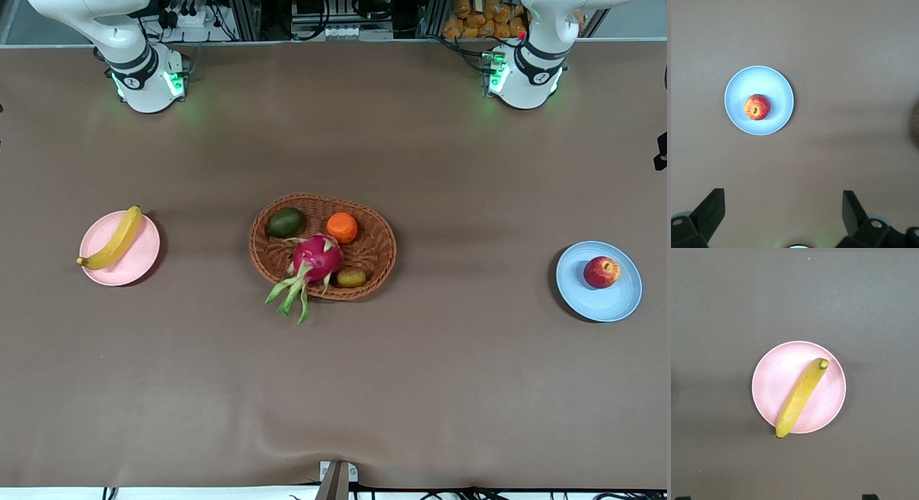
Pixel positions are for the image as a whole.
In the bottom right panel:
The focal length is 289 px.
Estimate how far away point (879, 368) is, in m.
0.616
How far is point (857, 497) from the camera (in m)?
0.679
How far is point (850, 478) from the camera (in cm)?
67.0
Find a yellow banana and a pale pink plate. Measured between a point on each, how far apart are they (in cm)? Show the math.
Yellow banana: at (801, 398), depth ≈ 58.0 cm
Pale pink plate: at (769, 379), depth ≈ 62.2 cm
Difference across the image ≈ 7.8 cm
Depth difference = 62.2 − 58.0 = 4.2 cm
Distance = √(difference across the image² + depth difference²) = √(7.8² + 4.2²) = 8.9 cm
